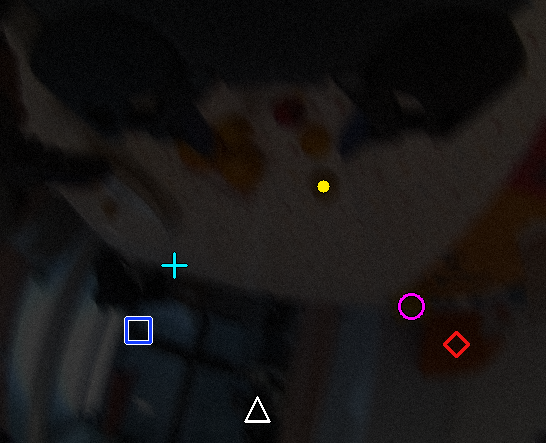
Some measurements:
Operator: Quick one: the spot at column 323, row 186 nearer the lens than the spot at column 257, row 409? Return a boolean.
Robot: true
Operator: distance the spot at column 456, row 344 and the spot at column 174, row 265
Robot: Best guess: 107.7 cm.
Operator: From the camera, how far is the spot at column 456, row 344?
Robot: It's about 73.8 cm away.
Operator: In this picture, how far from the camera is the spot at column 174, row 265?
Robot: The spot at column 174, row 265 sits about 56.0 cm away.
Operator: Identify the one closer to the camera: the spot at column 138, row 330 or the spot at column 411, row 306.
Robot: The spot at column 411, row 306 is closer.
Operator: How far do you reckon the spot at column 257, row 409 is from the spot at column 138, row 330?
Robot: About 156.6 cm, straight-line.
